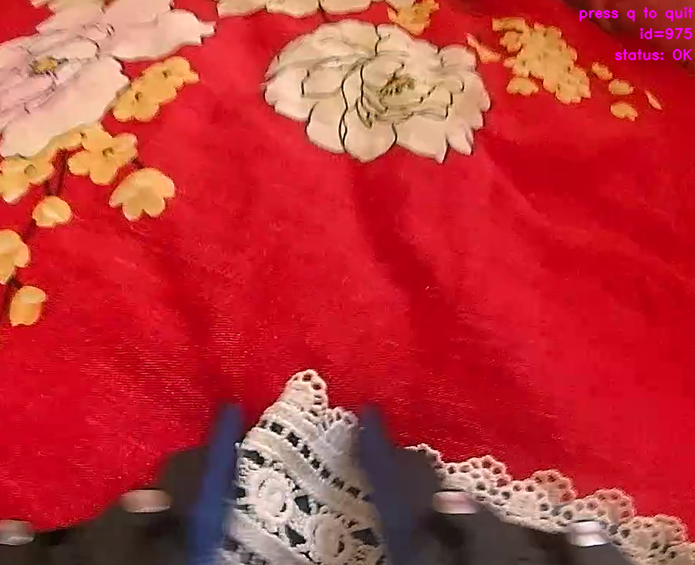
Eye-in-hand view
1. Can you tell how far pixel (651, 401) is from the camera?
13.0 centimeters.
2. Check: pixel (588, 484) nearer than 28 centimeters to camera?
Yes.
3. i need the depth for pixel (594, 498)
11.1 centimeters.
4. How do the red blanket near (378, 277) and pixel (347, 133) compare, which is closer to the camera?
The red blanket near (378, 277).
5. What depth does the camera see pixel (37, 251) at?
12.8 centimeters.
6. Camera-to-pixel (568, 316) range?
14.4 centimeters.
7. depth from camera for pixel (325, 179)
16.0 centimeters.
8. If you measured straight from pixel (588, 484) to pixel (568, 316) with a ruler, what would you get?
5.8 centimeters.
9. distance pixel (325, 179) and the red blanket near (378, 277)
4.3 centimeters.
